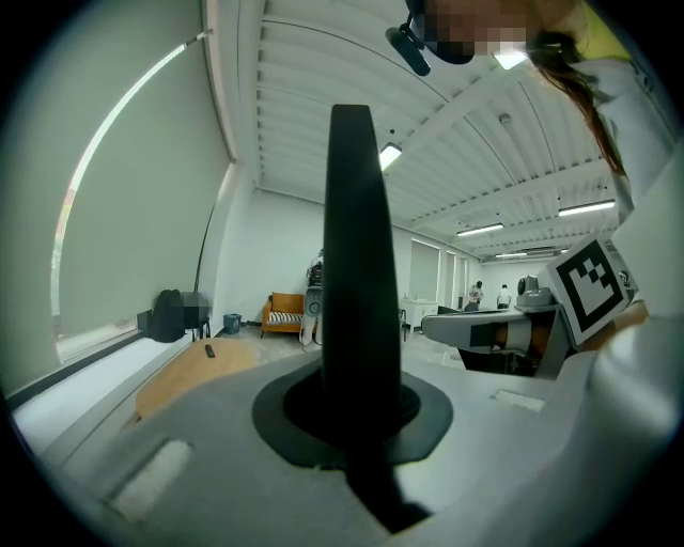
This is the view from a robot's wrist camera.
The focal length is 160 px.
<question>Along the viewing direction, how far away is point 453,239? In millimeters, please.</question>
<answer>4750 millimeters</answer>
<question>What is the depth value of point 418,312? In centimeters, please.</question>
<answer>382.0 centimeters</answer>
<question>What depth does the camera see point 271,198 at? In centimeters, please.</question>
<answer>299.2 centimeters</answer>
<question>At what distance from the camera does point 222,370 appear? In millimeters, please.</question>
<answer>729 millimeters</answer>
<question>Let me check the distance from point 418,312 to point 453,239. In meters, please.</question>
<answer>2.889 meters</answer>
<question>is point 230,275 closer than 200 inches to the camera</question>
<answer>Yes</answer>
